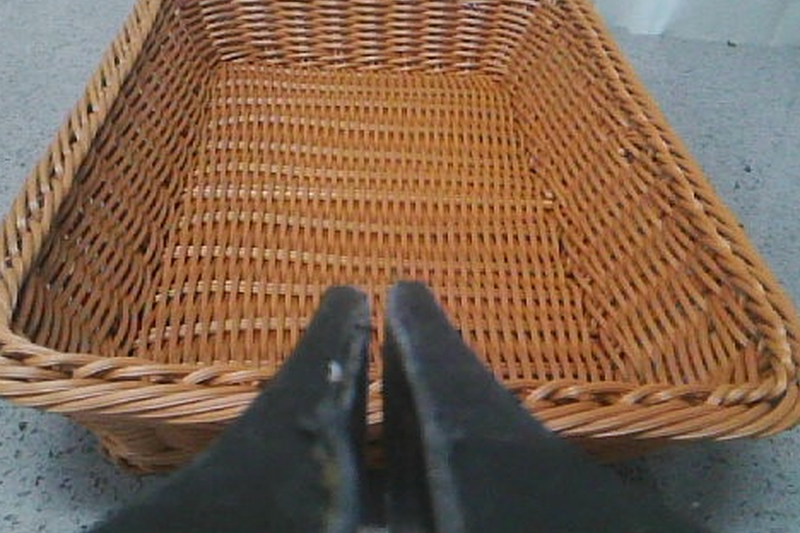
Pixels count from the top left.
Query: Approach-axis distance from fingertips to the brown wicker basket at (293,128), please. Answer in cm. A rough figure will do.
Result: 31
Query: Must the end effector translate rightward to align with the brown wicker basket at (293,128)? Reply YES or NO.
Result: NO
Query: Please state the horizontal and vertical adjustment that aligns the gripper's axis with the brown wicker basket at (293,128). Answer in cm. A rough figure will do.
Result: left by 4 / down by 7
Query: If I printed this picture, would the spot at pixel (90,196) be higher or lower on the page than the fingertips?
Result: higher
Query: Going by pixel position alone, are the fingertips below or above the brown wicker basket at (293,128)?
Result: below
